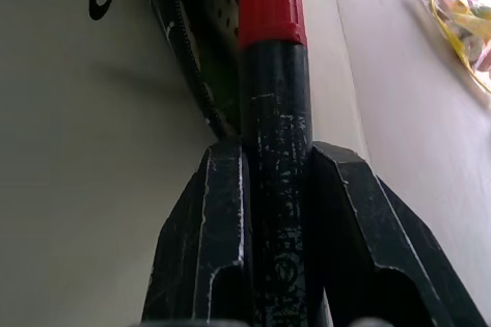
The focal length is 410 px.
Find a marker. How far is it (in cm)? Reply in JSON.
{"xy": [273, 38], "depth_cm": 10.0}
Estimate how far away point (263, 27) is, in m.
0.10
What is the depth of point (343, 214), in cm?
6.8
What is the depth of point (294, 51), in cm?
10.0
